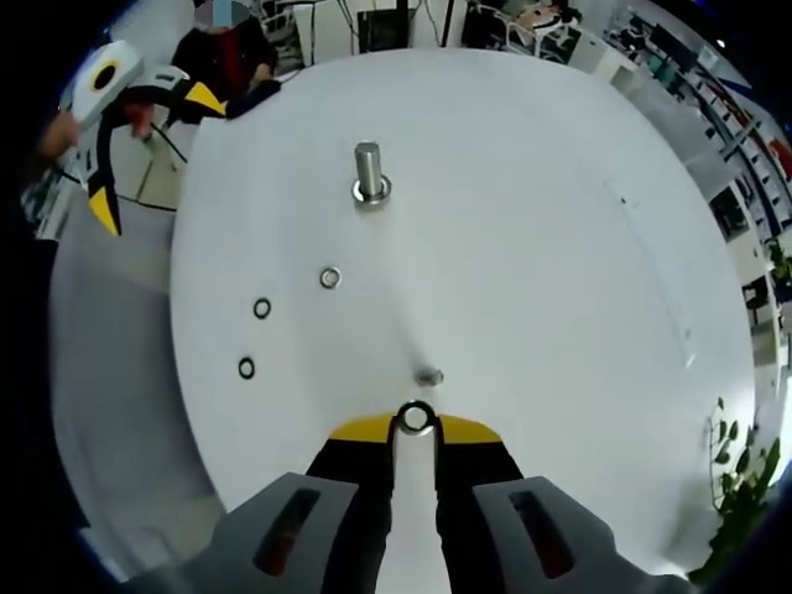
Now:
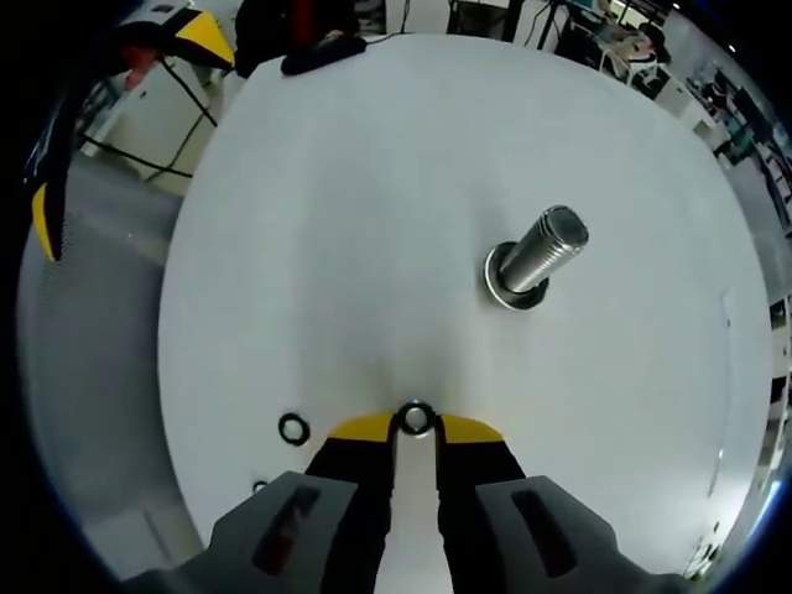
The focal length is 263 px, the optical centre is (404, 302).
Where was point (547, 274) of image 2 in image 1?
[374, 176]
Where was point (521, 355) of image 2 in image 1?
[388, 231]
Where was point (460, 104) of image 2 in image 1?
[345, 114]
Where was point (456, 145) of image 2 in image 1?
[341, 140]
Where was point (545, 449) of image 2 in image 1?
[423, 283]
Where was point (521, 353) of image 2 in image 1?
[388, 230]
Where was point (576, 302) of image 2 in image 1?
[423, 198]
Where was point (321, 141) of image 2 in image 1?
[262, 158]
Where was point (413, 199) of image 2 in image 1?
[318, 174]
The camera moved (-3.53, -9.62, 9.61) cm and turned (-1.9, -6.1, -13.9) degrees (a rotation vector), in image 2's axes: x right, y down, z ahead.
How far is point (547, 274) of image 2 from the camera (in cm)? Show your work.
Same point in image 1: (374, 176)
Lens distortion: too large to triangulate
Depth by eye ≈ 9.4 cm
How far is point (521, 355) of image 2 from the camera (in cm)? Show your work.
Same point in image 1: (388, 231)
Lens distortion: too large to triangulate
Depth by eye ≈ 12.6 cm
